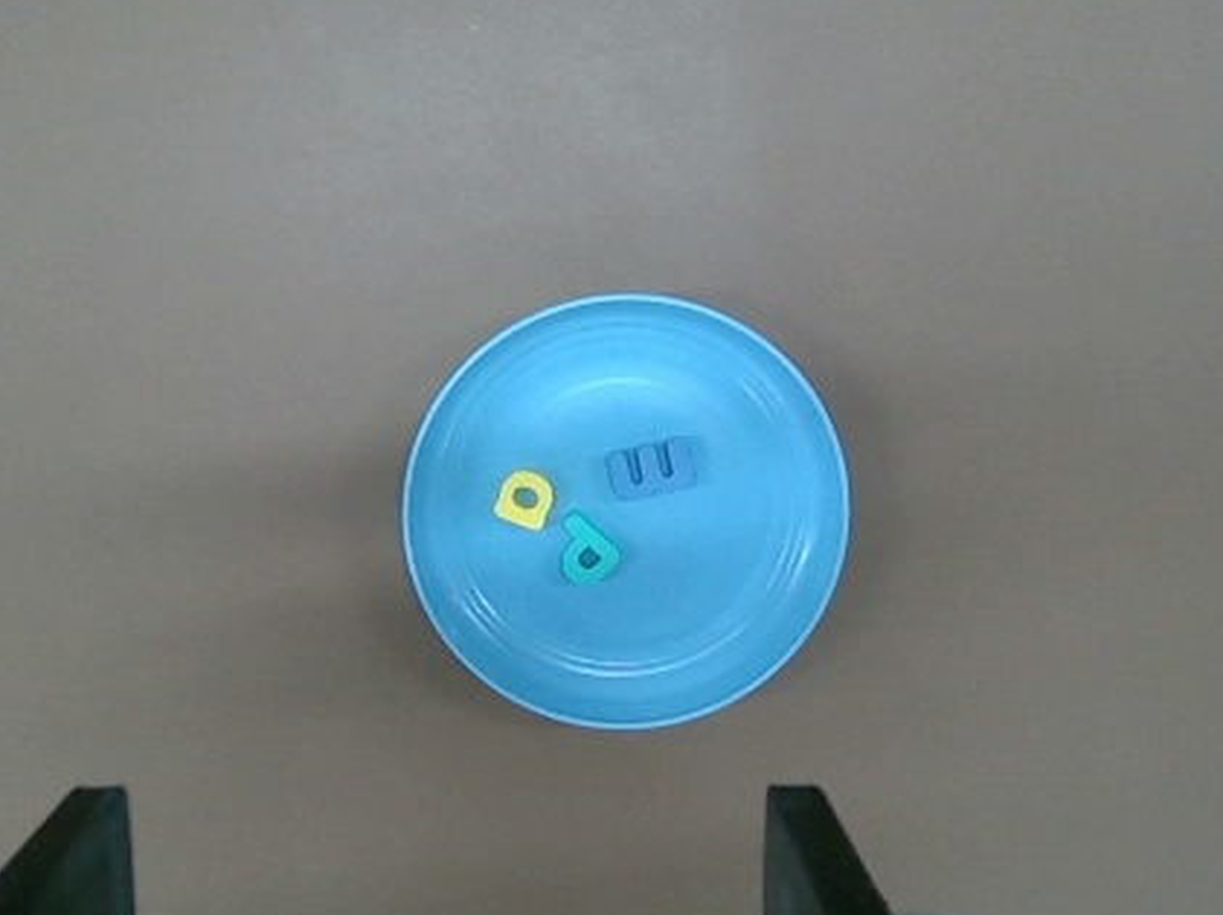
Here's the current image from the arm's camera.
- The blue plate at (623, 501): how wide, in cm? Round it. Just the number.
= 20
